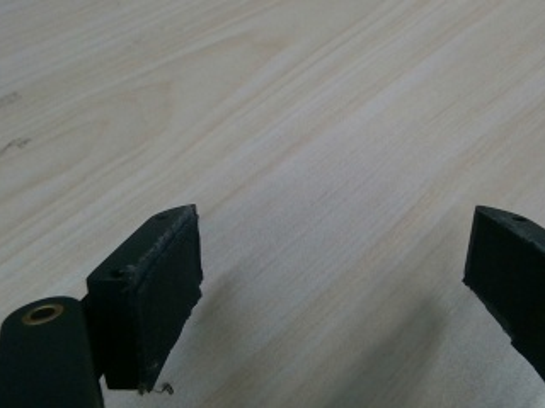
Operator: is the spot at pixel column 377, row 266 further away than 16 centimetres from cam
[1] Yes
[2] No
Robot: 2
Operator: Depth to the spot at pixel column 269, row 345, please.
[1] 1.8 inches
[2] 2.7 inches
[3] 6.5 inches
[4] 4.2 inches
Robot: 4
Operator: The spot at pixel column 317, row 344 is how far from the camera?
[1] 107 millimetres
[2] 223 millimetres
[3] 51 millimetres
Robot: 1
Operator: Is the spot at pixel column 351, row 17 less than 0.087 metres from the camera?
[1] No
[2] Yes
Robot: 1
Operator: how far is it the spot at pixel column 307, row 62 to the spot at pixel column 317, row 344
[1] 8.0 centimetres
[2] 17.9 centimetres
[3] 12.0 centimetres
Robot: 3
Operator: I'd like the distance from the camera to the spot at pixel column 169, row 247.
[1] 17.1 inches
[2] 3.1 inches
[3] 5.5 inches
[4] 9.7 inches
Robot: 2
